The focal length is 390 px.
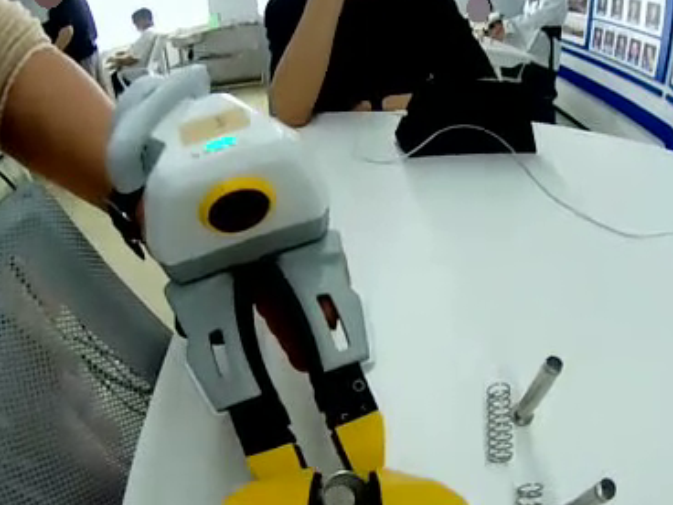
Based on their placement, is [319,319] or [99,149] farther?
[99,149]

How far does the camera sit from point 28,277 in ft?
0.652

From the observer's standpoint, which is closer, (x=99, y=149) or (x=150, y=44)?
(x=99, y=149)

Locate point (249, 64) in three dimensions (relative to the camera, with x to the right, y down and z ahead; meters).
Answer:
(-1.011, -2.208, 4.069)

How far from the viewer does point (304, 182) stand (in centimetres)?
14.2

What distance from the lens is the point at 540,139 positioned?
0.613 metres

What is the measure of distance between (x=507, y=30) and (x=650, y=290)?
2554mm

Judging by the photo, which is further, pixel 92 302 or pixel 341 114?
pixel 341 114

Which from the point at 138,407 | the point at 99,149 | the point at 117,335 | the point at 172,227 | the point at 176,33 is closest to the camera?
the point at 172,227

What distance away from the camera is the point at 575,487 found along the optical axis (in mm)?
169

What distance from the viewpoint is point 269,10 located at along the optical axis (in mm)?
669

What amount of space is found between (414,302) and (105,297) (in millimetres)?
239

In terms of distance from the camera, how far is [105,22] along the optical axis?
3.524 meters

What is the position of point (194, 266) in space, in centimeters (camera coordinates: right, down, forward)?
(-6.0, 0.5, 15.7)

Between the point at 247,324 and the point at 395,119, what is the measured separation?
0.590 meters

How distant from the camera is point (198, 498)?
181 mm

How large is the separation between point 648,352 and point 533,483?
17.3 centimetres

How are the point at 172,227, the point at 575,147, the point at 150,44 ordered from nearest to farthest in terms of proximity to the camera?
1. the point at 172,227
2. the point at 575,147
3. the point at 150,44

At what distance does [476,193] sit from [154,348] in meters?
0.388

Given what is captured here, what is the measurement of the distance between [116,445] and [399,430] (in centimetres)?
22.4

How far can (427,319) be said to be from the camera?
0.289 m

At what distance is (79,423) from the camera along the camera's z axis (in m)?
0.216

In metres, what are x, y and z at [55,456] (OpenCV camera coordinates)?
(-0.186, 0.127, 0.176)
